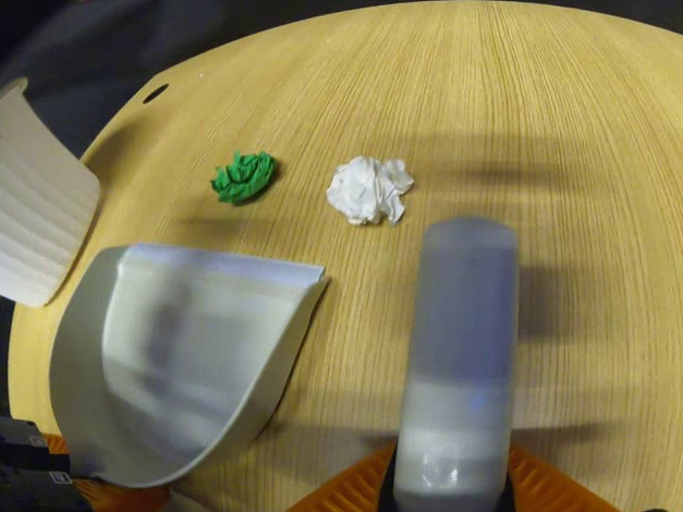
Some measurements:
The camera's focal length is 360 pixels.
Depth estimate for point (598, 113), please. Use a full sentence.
Seen from the camera, point (598, 113) lies at a depth of 17.4 cm.
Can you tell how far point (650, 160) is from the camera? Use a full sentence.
Seen from the camera, point (650, 160) lies at a depth of 14.7 cm.
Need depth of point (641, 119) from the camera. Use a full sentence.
From where the picture was taken, point (641, 119) is about 16.2 cm away.
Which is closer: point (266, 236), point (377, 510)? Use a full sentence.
Comparing how far point (266, 236) and point (377, 510) are from the camera, the nearer is point (377, 510).
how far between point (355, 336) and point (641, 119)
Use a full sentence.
Measured point to point, point (355, 336) and point (641, 119) are 25.5 cm apart.
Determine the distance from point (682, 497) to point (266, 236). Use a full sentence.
The actual distance between point (682, 497) and point (266, 236) is close to 28.4 cm.
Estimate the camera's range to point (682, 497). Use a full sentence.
The camera sees point (682, 497) at a depth of 6.3 cm.
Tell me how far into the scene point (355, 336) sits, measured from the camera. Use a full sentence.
The distance from the camera to point (355, 336) is 16.0 cm.
